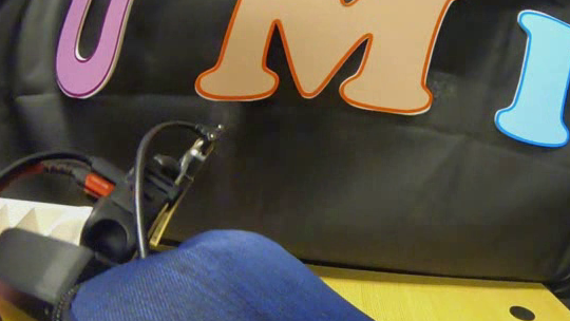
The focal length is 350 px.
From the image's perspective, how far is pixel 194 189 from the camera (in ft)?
1.87

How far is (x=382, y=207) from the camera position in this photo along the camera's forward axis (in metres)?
0.55

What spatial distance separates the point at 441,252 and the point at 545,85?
0.42 meters

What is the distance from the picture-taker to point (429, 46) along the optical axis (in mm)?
481

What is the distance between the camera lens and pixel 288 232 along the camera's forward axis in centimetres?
57.7

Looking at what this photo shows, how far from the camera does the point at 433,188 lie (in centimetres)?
53.7

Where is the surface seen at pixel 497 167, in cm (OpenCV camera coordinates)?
(36.6, -0.1, 51.6)

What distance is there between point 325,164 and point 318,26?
9.59 inches

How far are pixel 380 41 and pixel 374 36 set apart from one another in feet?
0.04

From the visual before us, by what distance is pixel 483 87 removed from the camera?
49.2cm

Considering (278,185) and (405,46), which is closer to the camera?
(405,46)

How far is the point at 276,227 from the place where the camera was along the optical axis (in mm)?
577

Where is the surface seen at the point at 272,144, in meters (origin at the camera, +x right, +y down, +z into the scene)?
(-0.020, -0.029, 0.541)

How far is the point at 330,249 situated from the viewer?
578 millimetres

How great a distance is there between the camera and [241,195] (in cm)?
56.8

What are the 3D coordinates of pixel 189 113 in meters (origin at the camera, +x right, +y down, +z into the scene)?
(-0.157, -0.090, 0.532)

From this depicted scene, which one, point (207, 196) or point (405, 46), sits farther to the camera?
point (207, 196)

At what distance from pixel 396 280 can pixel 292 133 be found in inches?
14.06

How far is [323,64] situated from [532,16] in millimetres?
382

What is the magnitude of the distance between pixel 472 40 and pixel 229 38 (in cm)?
37.5
